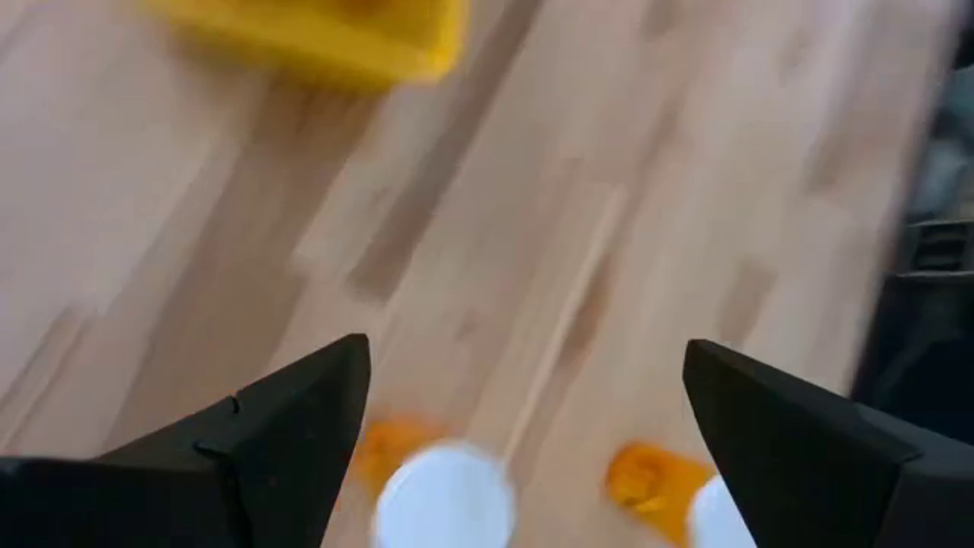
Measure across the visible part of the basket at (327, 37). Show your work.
Actual span ≈ 10.2 cm
Opposite edges: (201, 47), (463, 47)
Apparent span = 463 - 201 = 262 px
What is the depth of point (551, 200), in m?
0.254
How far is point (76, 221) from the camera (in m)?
0.169
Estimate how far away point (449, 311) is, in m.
0.228
